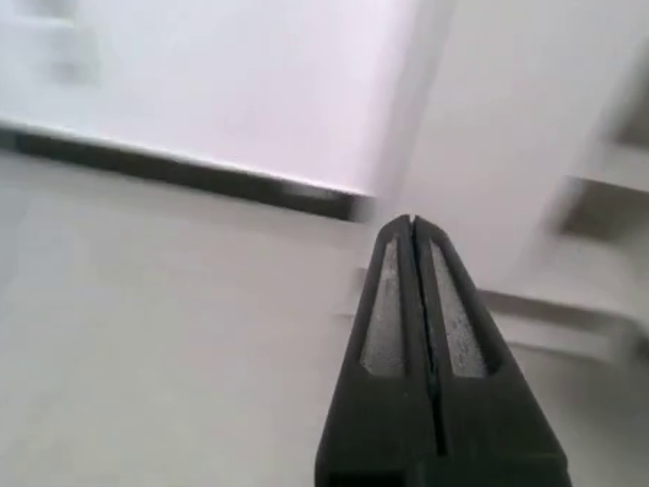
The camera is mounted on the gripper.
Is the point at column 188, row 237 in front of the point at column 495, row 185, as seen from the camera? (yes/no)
No
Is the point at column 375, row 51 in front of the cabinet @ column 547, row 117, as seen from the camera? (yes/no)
No
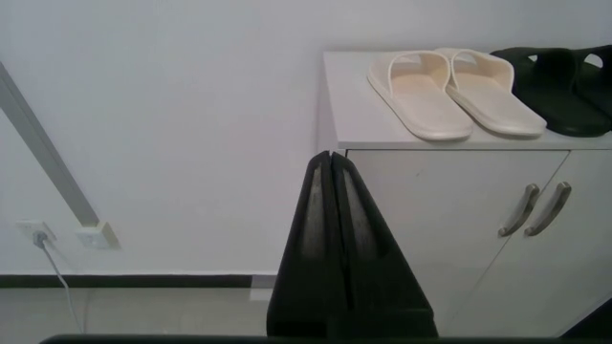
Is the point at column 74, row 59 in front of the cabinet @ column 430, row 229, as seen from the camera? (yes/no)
No
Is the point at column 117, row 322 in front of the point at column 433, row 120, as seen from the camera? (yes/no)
No
